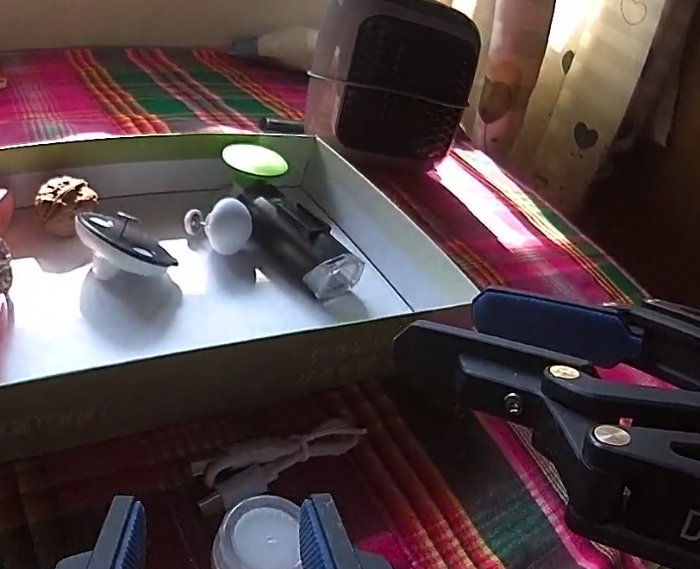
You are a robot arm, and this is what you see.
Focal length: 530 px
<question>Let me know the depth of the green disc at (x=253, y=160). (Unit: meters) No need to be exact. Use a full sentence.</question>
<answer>In this image, the depth of the green disc at (x=253, y=160) is roughly 0.26 m.</answer>
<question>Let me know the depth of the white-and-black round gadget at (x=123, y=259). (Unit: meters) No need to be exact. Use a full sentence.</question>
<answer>In this image, the depth of the white-and-black round gadget at (x=123, y=259) is roughly 0.19 m.</answer>
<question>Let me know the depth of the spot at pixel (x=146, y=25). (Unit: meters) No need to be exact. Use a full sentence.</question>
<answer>In this image, the depth of the spot at pixel (x=146, y=25) is roughly 0.50 m.</answer>
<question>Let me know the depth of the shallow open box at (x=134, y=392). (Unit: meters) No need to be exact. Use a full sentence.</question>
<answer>In this image, the depth of the shallow open box at (x=134, y=392) is roughly 0.14 m.</answer>
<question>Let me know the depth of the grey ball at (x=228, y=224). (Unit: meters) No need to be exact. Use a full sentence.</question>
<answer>In this image, the depth of the grey ball at (x=228, y=224) is roughly 0.23 m.</answer>
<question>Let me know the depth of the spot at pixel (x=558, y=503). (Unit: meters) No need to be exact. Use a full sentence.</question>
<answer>In this image, the depth of the spot at pixel (x=558, y=503) is roughly 0.20 m.</answer>
